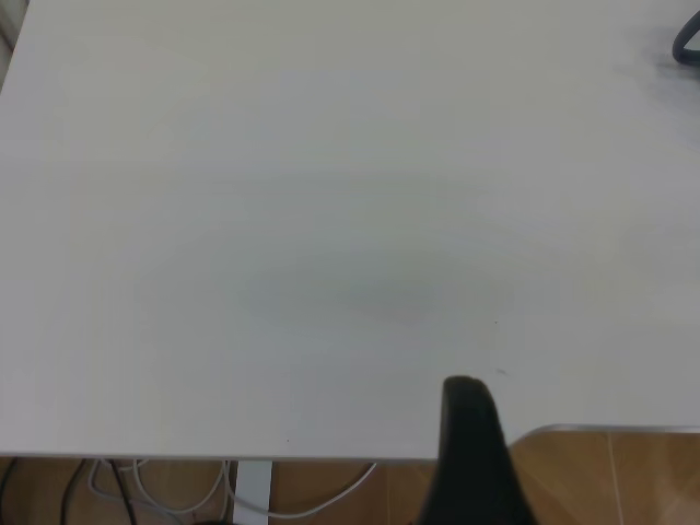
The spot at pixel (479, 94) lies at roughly 57.6 cm from the camera.
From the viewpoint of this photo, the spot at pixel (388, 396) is 46.5 cm away.
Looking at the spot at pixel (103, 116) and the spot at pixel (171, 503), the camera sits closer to the spot at pixel (103, 116).
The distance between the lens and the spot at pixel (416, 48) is 59.9 cm.
